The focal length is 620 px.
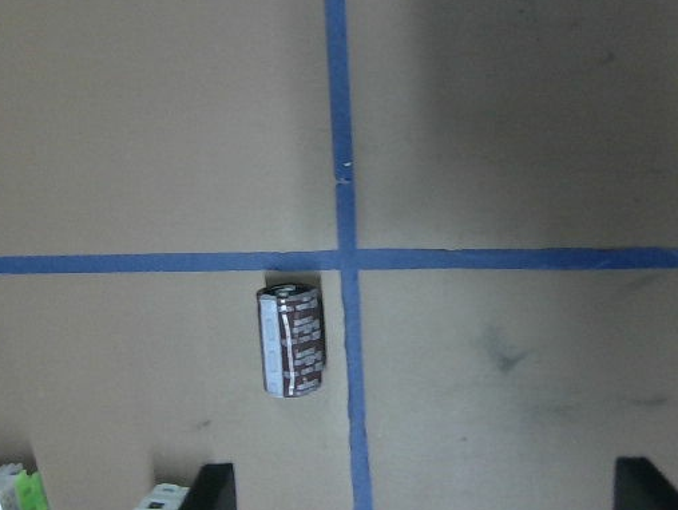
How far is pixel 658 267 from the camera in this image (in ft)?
0.963

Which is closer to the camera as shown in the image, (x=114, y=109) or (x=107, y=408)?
(x=114, y=109)

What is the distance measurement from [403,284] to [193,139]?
0.128 metres

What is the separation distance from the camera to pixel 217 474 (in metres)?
0.140

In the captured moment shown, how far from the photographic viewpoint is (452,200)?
302 mm

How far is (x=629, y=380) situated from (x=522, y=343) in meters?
0.057

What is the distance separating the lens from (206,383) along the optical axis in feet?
1.113

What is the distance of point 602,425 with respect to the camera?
1.024ft

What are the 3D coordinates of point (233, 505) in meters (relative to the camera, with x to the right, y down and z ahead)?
(-0.025, 0.059, 0.147)

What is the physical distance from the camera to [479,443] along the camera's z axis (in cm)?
32.3

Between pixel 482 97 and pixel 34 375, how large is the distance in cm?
28.3

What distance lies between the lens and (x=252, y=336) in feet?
1.085

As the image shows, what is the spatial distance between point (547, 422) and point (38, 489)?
28.6cm

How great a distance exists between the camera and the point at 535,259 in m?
0.301

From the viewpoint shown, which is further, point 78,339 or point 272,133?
point 78,339

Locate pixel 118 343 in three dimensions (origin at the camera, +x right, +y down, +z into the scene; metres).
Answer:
(-0.119, 0.048, 0.342)

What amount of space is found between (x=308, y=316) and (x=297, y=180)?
69mm

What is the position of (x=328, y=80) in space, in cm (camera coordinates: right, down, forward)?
(-0.5, -8.4, 30.0)

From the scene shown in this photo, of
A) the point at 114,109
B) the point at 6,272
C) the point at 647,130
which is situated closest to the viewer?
the point at 647,130

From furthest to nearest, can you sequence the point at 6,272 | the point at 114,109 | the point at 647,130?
the point at 6,272, the point at 114,109, the point at 647,130

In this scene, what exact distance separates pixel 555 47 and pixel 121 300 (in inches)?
10.01

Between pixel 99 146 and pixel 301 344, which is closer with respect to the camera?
pixel 301 344

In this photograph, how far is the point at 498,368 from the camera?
1.031 feet
